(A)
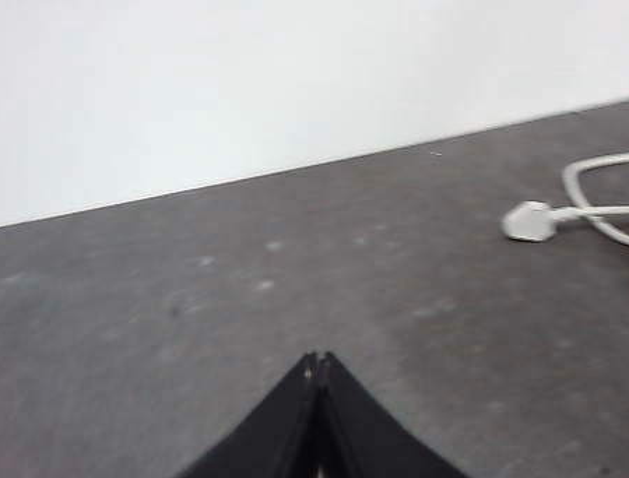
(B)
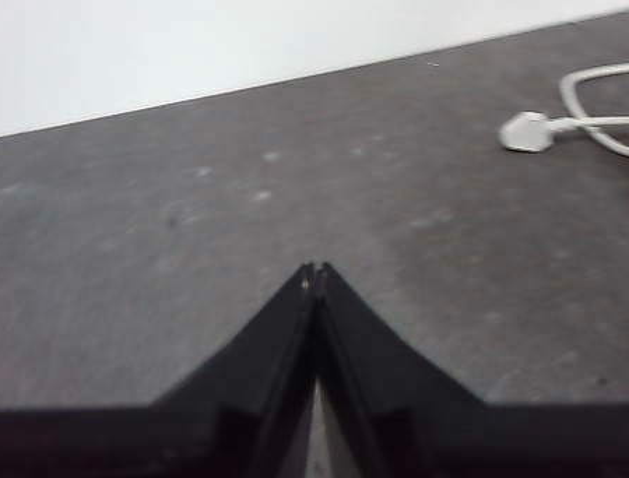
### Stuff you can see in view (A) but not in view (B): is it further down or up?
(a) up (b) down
a

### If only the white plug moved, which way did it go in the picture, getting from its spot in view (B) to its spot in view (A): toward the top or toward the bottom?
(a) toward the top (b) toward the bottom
b

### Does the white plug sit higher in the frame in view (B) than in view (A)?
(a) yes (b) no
a

